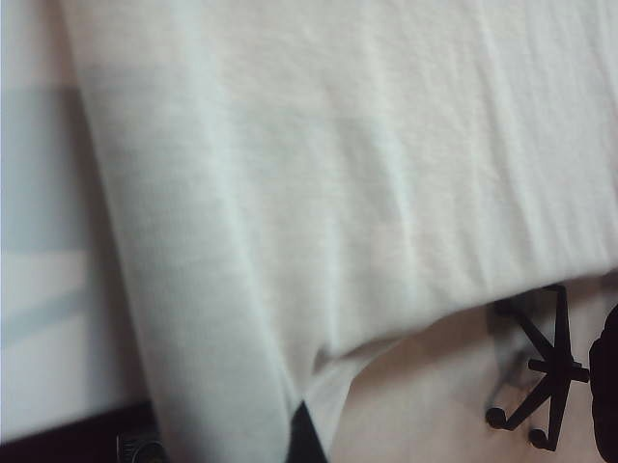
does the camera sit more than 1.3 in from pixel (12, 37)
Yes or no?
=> Yes
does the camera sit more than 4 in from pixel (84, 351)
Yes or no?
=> No
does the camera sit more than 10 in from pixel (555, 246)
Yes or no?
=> No
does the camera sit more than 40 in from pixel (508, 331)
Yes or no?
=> Yes
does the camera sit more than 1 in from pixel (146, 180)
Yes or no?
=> Yes
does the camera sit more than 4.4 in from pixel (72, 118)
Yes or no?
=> No
